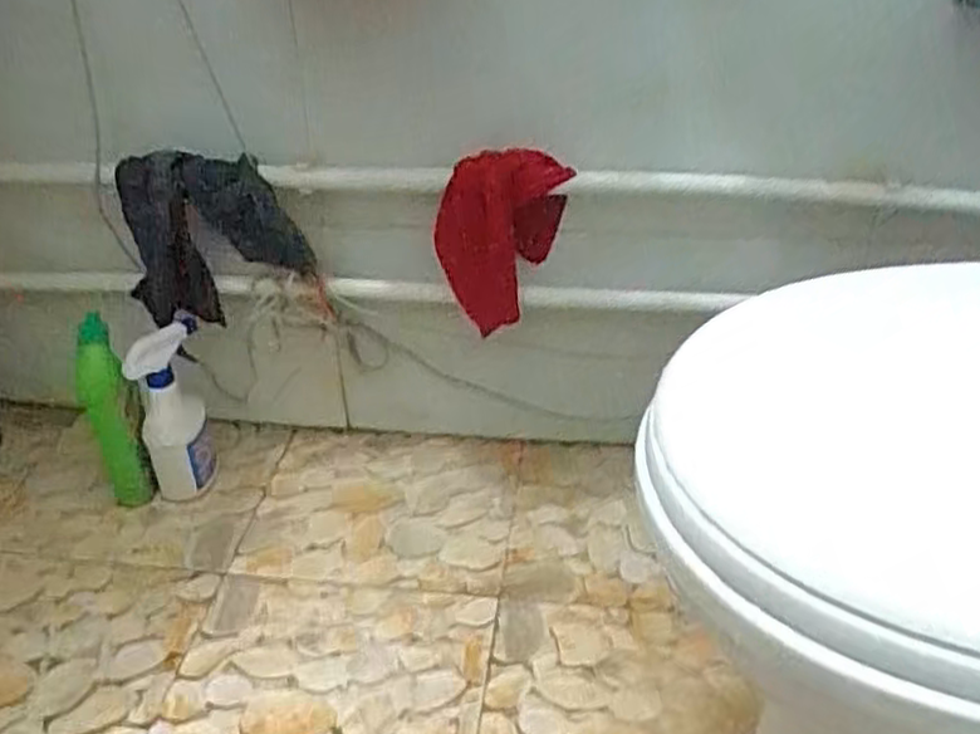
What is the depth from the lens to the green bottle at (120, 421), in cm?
97.9
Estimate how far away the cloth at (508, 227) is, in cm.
98.3
